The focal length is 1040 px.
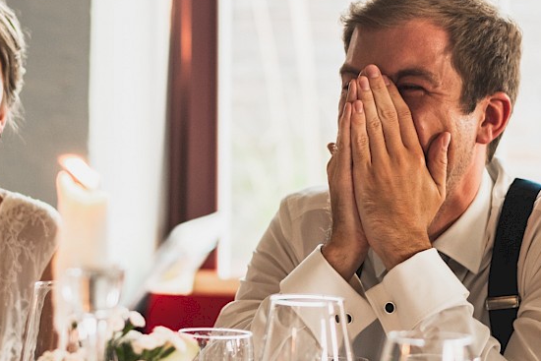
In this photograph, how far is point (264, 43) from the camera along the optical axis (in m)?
3.36

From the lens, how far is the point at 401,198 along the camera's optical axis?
1.82 m

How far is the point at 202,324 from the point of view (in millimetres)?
2547

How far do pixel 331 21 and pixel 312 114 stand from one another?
0.30 metres

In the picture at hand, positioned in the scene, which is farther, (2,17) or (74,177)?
(2,17)

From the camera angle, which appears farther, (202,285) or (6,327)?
(202,285)

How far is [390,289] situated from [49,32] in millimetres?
1517

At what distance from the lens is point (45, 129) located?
2.84 meters

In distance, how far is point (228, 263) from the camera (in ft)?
11.1

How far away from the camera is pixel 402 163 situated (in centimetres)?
187

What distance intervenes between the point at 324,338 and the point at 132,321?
0.67 feet

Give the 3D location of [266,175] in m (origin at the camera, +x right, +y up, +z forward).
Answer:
(-0.01, 0.02, 3.38)

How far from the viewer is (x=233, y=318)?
1900mm

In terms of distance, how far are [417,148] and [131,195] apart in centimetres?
126

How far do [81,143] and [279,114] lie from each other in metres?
0.78

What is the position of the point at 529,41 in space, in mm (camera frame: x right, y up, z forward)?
(771, 413, 3160)

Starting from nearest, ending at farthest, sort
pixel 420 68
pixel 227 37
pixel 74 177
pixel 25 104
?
pixel 74 177, pixel 420 68, pixel 25 104, pixel 227 37

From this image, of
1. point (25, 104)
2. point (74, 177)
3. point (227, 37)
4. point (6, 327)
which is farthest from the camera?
point (227, 37)

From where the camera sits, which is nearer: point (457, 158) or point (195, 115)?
point (457, 158)

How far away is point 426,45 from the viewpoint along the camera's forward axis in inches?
75.0

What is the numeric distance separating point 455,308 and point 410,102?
0.43 m

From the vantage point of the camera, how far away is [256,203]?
3385mm

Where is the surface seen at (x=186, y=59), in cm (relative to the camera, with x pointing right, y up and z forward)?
(-27, 39, 334)
